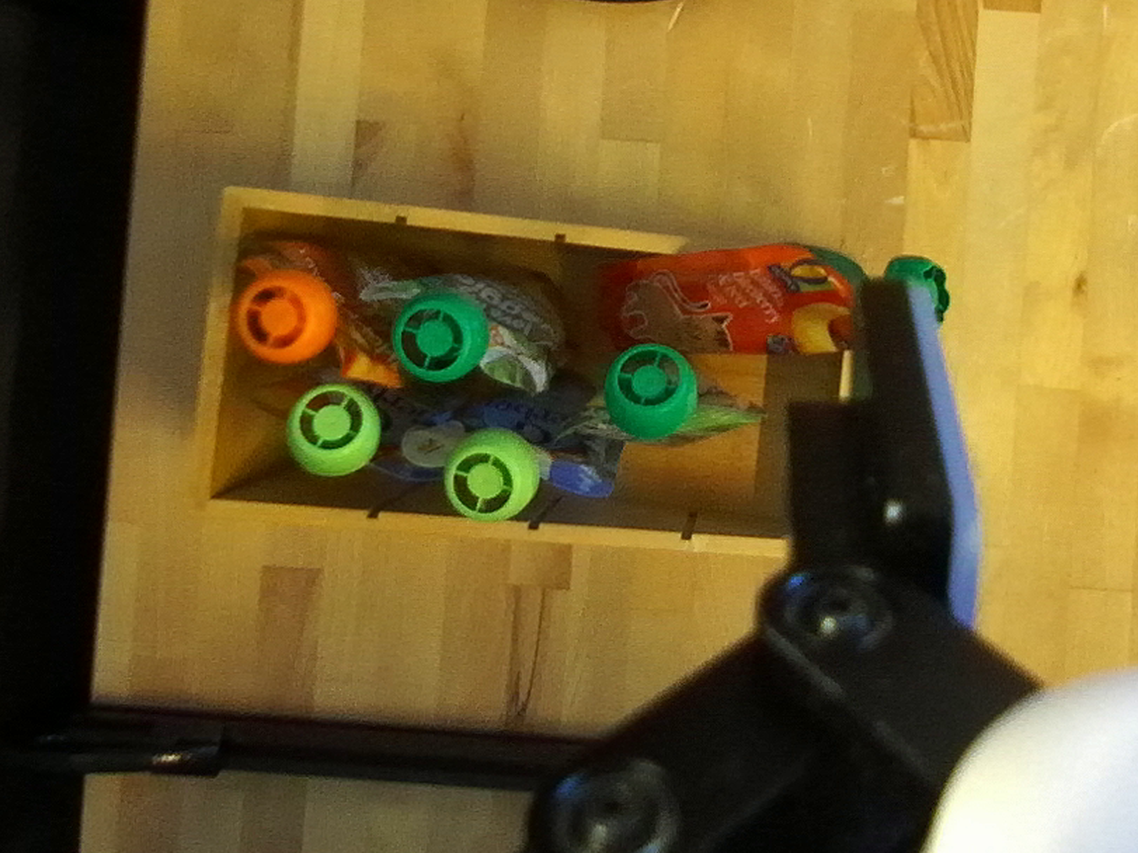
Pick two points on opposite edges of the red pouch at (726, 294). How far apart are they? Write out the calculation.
Actual span ≈ 4.3 cm
Endpoints: (724, 250), (730, 352)
Apparent span = √((730 − 724)² + (352 − 250)²) = 102 px
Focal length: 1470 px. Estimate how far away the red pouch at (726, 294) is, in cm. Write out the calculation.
Distance = focal length × actual span / apparent span = 1470 × 4.3 / 102 = 62.0 cm
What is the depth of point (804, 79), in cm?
67.3
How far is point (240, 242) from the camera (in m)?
0.56
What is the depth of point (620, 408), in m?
0.50
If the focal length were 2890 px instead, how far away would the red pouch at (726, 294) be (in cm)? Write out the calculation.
Distance = focal length × actual span / apparent span = 2890 × 4.3 / 102 = 121.8 cm
